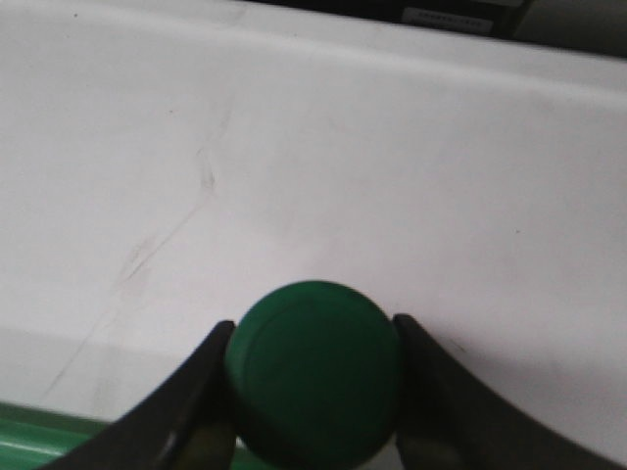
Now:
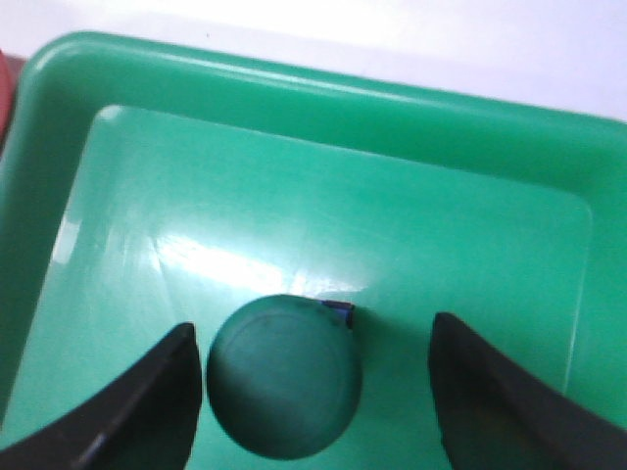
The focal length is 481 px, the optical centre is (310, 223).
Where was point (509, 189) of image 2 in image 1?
out of view
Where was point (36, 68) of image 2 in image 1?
out of view
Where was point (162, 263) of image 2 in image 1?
out of view
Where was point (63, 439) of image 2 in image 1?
on the gripper
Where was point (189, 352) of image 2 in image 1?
on the gripper
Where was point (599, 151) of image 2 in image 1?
out of view
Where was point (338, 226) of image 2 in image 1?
out of view
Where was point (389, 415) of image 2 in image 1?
out of view
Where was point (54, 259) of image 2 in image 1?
out of view
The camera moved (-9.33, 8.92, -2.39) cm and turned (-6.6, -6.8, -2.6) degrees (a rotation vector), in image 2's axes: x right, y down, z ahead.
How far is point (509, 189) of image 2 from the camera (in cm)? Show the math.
Same point in image 1: out of view, so can't triangulate
Estimated depth ≈ 19.5 cm
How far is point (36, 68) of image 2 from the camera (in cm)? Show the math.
Same point in image 1: out of view, so can't triangulate
Estimated depth ≈ 19.6 cm
